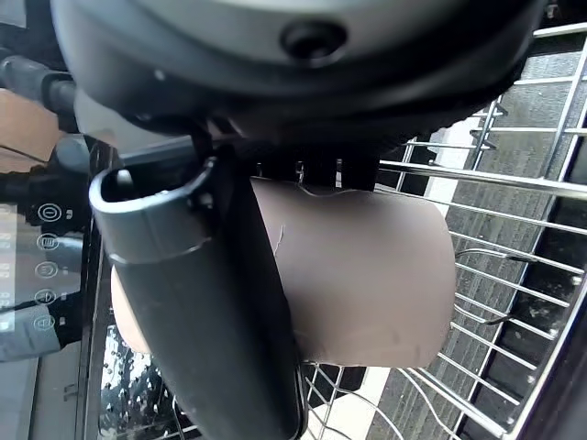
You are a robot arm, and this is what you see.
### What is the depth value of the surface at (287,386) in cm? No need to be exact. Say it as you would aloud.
nine centimetres

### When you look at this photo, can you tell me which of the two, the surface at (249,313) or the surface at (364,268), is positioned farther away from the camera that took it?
the surface at (364,268)

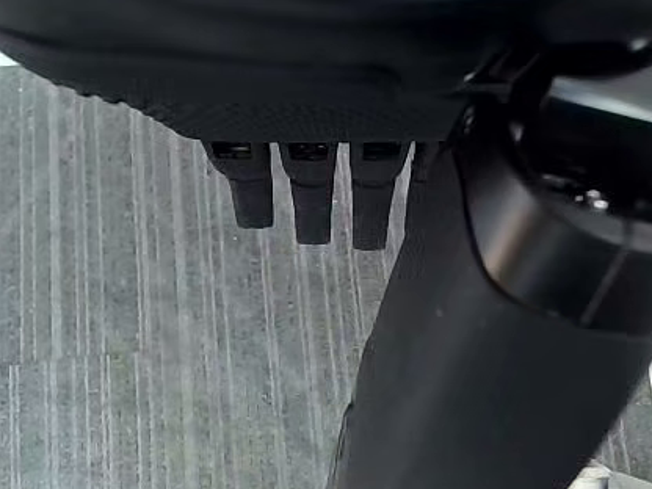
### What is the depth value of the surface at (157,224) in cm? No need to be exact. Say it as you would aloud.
sixty-two centimetres

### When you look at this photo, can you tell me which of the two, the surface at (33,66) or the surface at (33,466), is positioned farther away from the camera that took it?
the surface at (33,466)

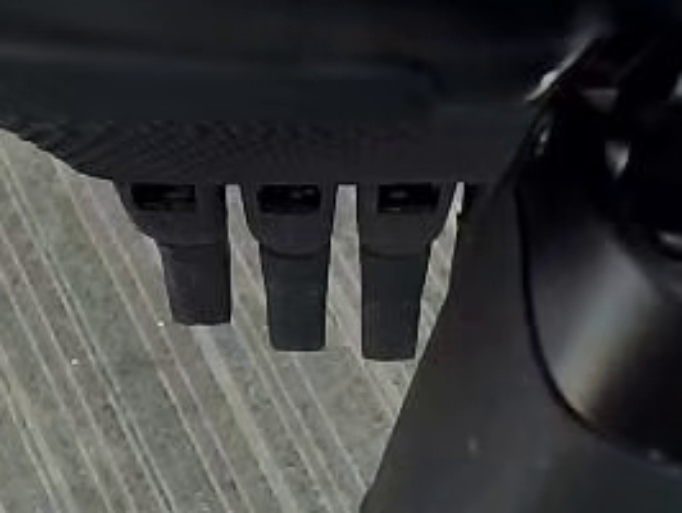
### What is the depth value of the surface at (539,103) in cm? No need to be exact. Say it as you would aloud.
six centimetres

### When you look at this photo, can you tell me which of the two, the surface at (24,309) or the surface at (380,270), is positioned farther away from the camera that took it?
the surface at (24,309)

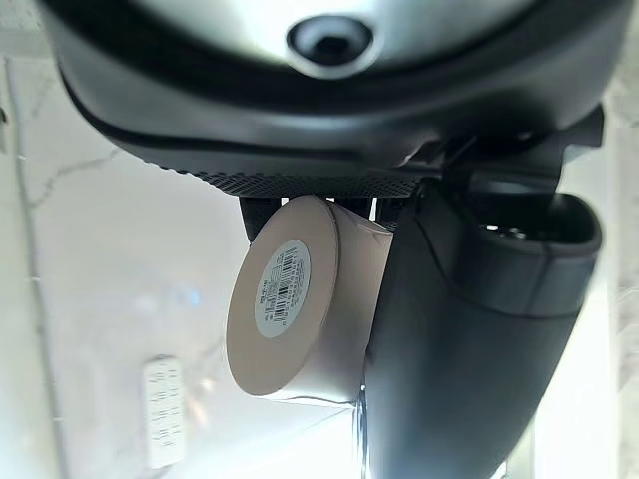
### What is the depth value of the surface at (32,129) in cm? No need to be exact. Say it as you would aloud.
fifty-two centimetres

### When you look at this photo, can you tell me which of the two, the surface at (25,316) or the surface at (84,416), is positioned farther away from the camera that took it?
the surface at (84,416)

